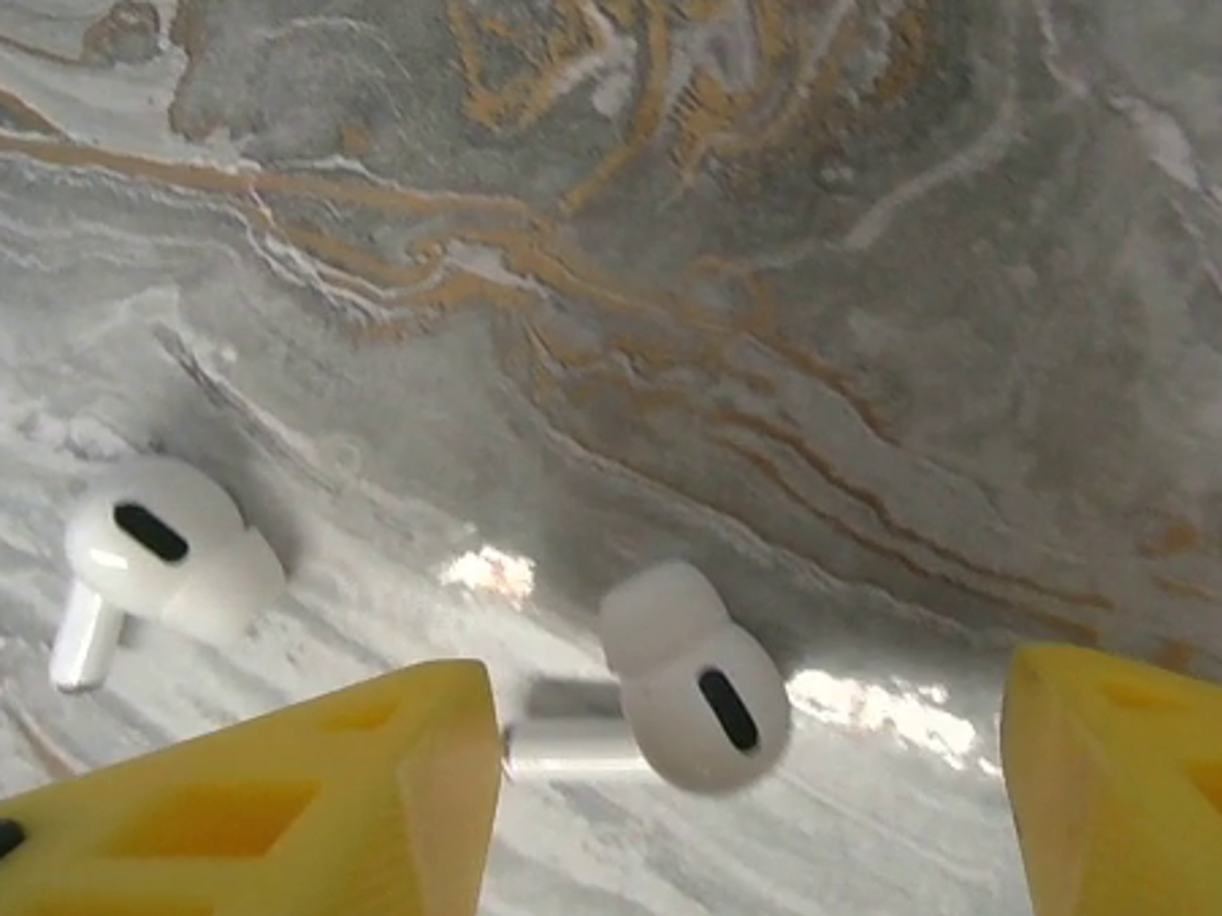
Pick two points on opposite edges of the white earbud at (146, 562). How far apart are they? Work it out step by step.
True size ≈ 1.7 cm
Edge pixels: (115, 467), (168, 627)
Apparent size = √((168 - 115)² + (627 - 467)²) = 169 px
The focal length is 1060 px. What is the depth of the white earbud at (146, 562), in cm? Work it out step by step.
Depth = focal length · true size / apparent size = 1060 · 1.7 / 169 = 10.7 cm
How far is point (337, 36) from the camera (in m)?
0.106
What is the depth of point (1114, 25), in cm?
9.3
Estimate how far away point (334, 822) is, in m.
0.064
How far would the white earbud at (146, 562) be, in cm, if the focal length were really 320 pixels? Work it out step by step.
Depth = focal length · true size / apparent size = 320 · 1.7 / 169 = 3.2 cm
